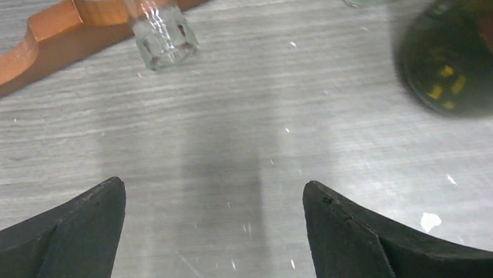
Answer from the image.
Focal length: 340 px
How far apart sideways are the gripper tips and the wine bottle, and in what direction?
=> right 10.9cm
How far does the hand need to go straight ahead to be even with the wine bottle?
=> 3.7cm
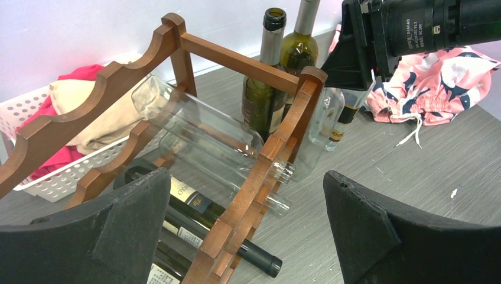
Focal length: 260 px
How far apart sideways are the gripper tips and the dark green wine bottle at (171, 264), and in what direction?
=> left 10.8cm
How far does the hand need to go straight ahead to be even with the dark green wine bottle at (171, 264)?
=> 1.6cm
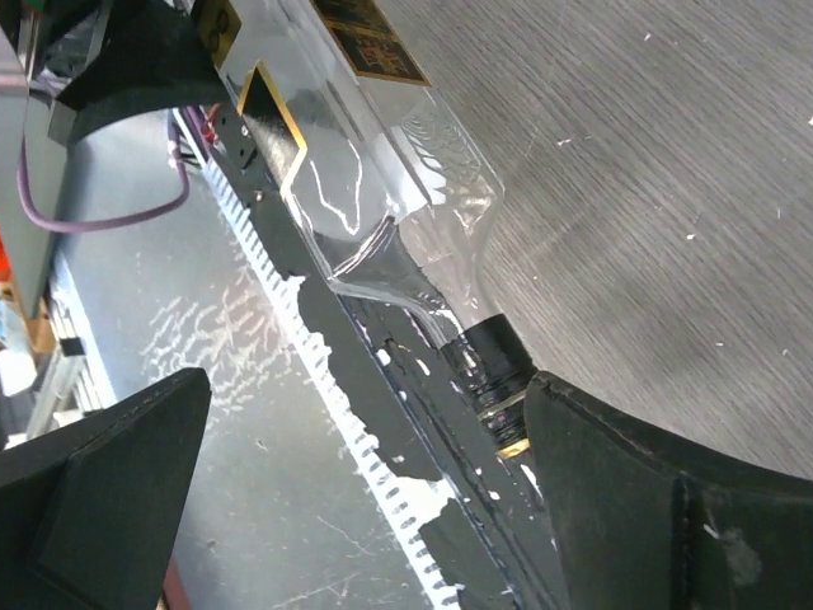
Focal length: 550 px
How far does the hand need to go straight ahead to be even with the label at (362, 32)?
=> 13.8cm
